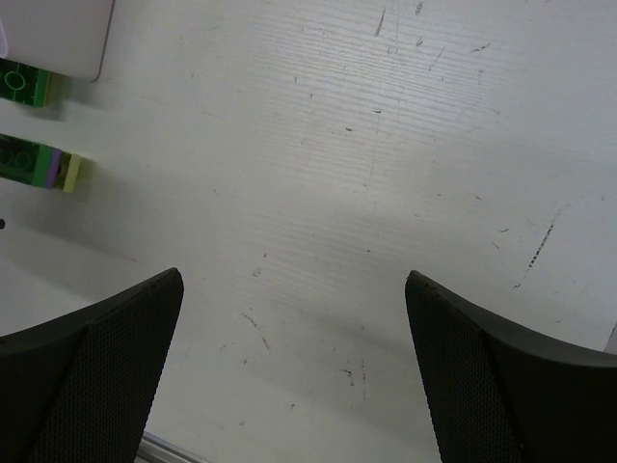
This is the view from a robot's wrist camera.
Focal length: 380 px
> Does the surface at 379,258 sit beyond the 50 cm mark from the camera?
Nope.
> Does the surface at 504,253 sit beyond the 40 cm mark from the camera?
Nope.
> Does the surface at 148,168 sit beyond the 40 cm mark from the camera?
Nope.
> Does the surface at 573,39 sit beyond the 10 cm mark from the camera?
Yep.
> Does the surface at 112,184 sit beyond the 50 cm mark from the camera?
Nope.
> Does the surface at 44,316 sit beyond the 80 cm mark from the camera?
Nope.
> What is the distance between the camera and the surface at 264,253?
Its depth is about 28.7 cm.
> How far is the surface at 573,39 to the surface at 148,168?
Approximately 30.1 cm.
